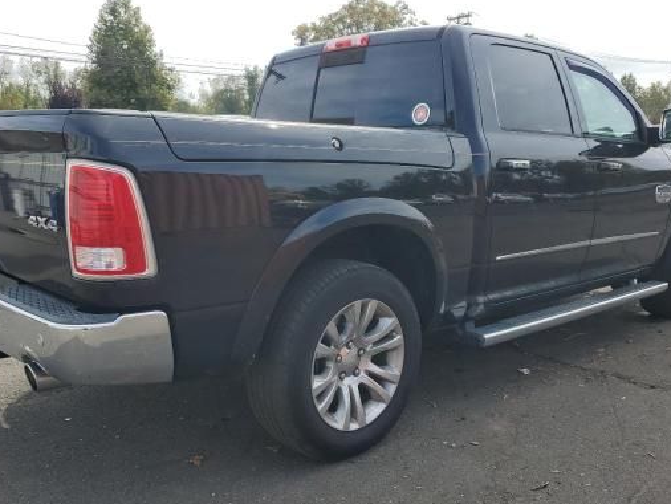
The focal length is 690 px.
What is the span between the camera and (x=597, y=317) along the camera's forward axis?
5.70 metres

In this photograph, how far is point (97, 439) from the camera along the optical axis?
10.8 feet

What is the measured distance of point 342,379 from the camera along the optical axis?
10.1 ft

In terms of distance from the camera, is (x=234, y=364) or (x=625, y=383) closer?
(x=234, y=364)

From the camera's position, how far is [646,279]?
5430 millimetres

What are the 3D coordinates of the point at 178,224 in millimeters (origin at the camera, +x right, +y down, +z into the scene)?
(-552, -95, 2420)

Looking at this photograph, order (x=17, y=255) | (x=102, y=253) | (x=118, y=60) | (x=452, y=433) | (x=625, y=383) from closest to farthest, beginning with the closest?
(x=102, y=253) → (x=17, y=255) → (x=452, y=433) → (x=625, y=383) → (x=118, y=60)

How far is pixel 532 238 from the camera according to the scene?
12.9 feet

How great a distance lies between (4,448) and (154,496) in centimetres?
88

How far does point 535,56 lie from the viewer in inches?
164

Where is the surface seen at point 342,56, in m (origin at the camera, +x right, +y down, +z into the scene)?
(0.04, -1.18, 4.19)

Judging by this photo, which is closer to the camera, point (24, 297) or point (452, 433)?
point (24, 297)

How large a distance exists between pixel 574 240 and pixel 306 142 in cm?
218

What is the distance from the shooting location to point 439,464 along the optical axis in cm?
308

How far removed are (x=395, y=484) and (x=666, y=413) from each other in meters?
1.70

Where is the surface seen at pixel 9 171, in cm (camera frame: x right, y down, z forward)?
(-130, -32, 275)

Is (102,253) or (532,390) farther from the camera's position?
(532,390)

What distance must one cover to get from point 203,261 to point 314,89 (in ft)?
7.09

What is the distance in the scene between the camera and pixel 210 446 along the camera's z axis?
10.6ft

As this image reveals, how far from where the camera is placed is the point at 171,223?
240 centimetres

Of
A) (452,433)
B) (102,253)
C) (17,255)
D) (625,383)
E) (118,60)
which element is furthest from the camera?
(118,60)

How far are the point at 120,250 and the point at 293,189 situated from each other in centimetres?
74

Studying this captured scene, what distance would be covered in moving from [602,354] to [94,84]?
42.4 m
